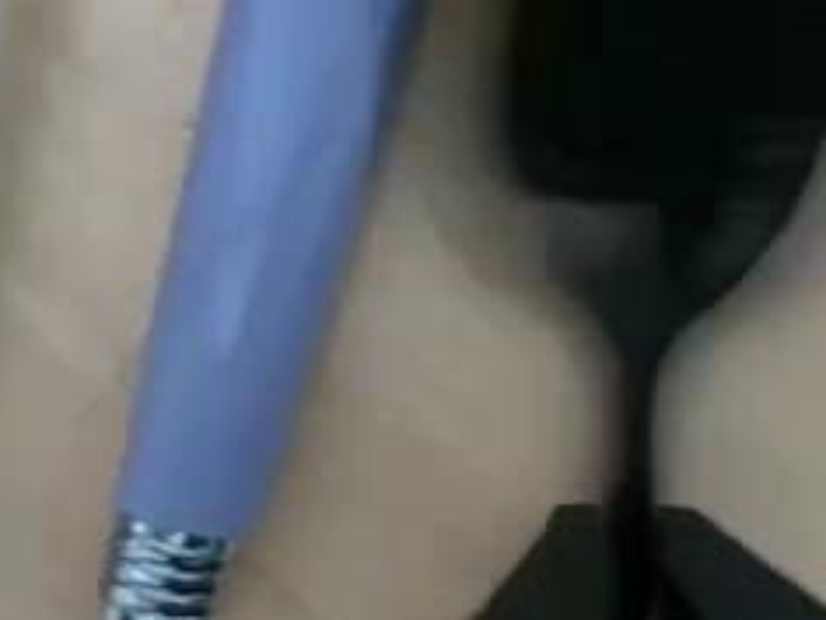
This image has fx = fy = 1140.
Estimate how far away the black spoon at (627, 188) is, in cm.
10.3
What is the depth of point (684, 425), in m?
0.107
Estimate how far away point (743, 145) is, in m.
0.103
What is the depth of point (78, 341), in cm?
10.6
